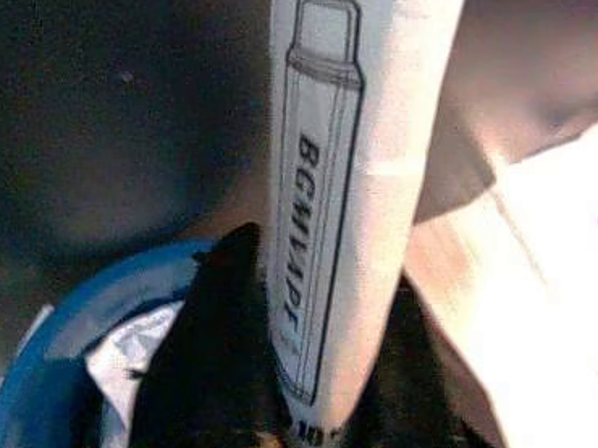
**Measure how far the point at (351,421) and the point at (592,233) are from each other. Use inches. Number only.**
31.2

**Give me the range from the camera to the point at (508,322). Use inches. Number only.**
29.2

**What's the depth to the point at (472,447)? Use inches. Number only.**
2.7

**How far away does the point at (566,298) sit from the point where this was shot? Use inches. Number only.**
30.1

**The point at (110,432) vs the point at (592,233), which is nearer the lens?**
point at (110,432)

